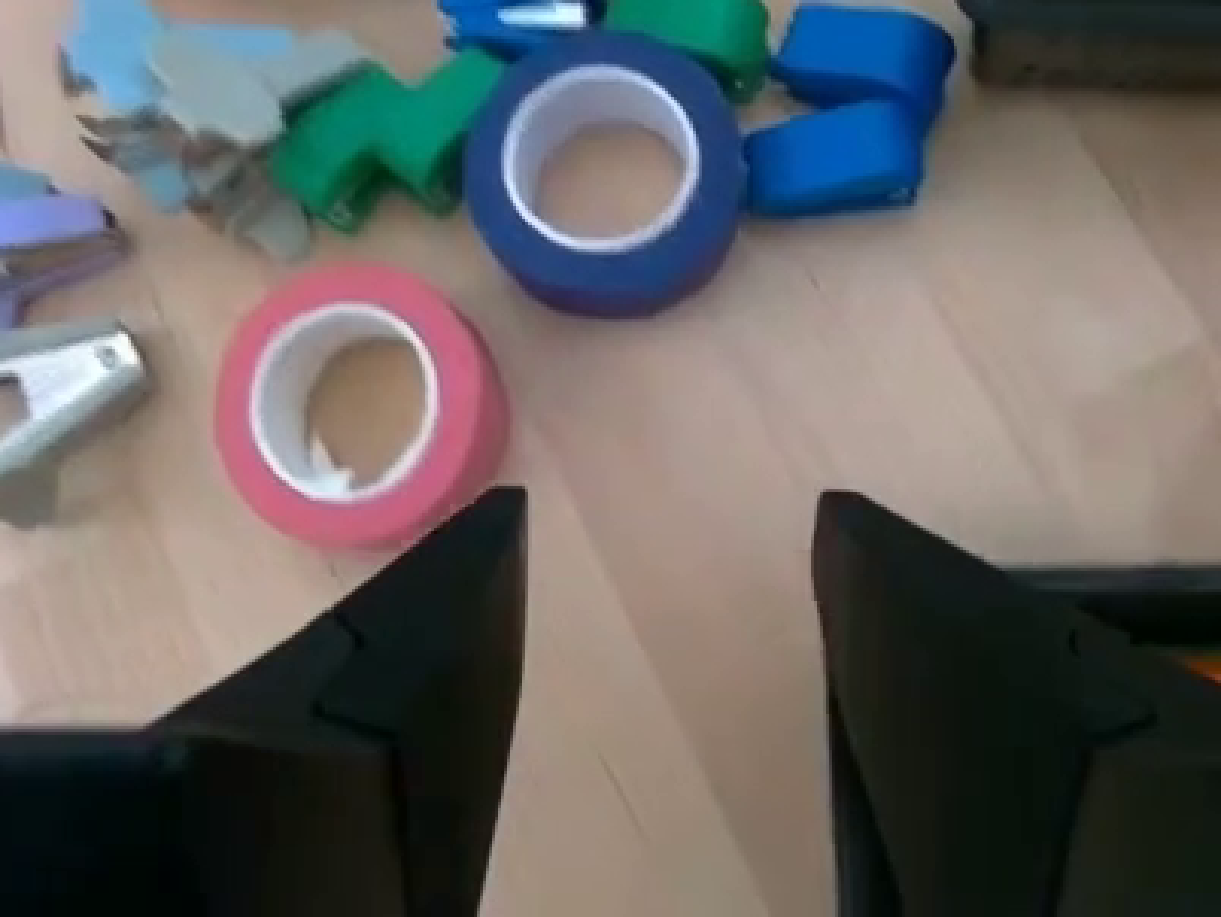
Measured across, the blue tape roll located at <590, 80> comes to 0.06m.
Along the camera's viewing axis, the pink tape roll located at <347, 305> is 0.21m out.
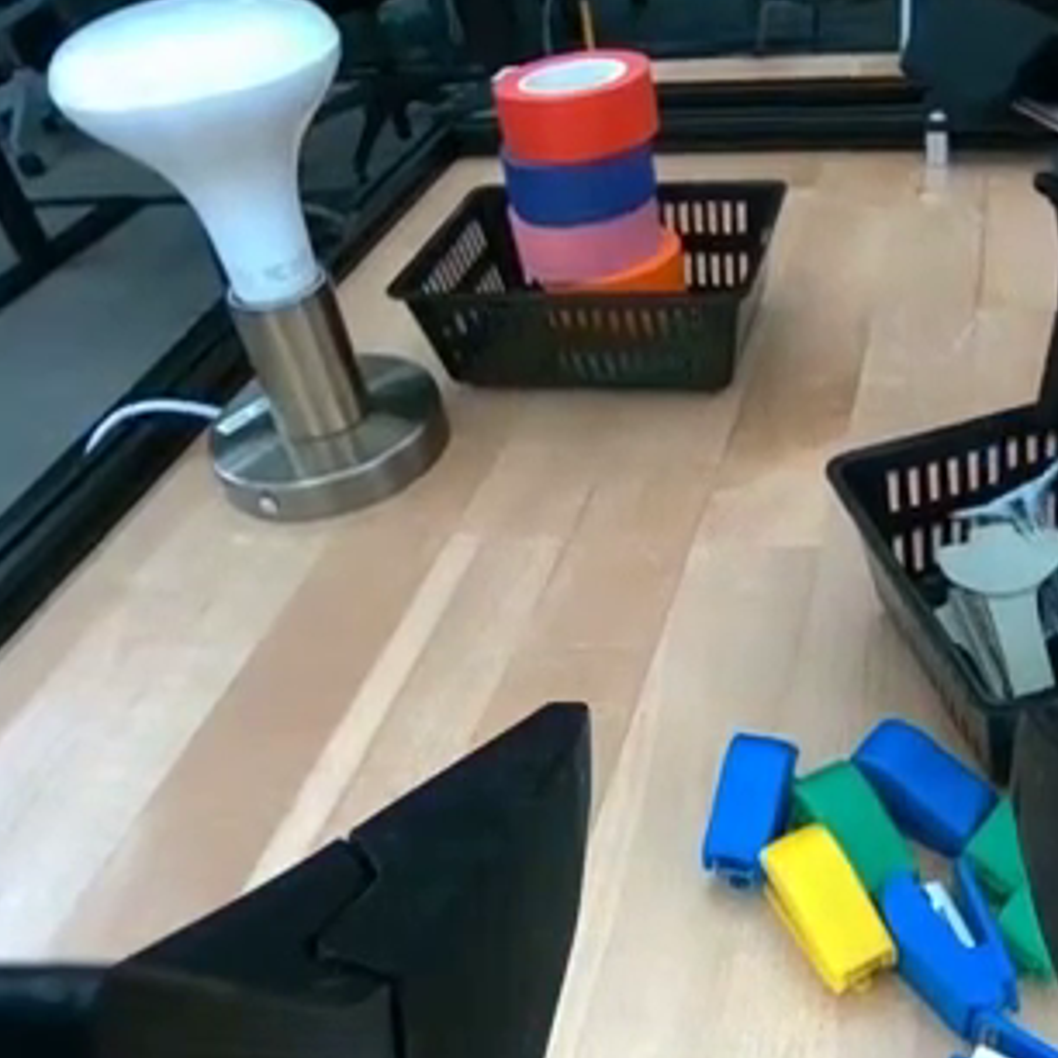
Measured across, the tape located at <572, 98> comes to 0.06m.
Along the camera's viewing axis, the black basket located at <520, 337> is 0.48m out.
